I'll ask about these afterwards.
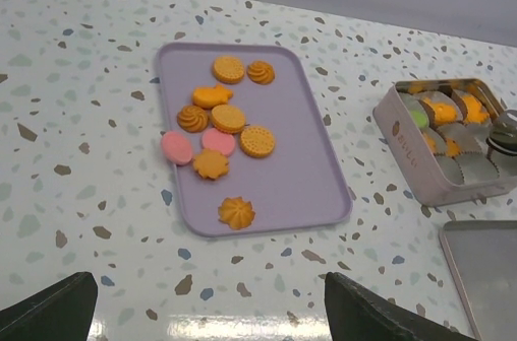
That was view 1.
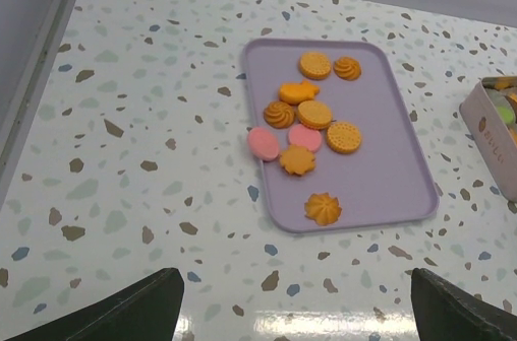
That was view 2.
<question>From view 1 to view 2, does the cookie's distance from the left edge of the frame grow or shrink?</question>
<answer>grow</answer>
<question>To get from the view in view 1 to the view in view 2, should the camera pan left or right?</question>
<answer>left</answer>
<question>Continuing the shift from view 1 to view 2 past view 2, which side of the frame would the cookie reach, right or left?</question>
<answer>right</answer>
